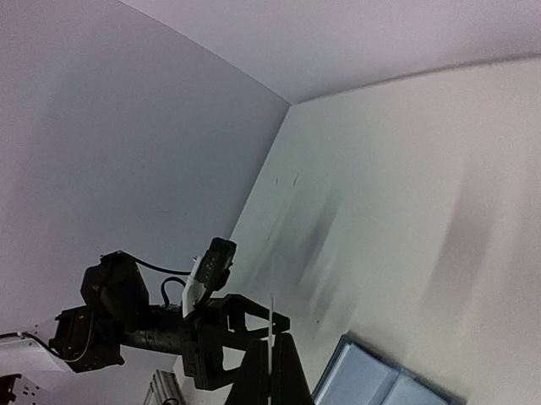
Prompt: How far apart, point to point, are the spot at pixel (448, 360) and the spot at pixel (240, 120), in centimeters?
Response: 61.0 cm.

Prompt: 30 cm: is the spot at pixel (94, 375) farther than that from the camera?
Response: Yes.

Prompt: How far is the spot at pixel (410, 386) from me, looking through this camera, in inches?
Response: 8.4 in.

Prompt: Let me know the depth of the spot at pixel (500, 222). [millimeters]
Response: 210 mm.

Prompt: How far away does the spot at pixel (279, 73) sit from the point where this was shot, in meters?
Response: 0.584 m.

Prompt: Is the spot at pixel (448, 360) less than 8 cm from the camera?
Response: No.

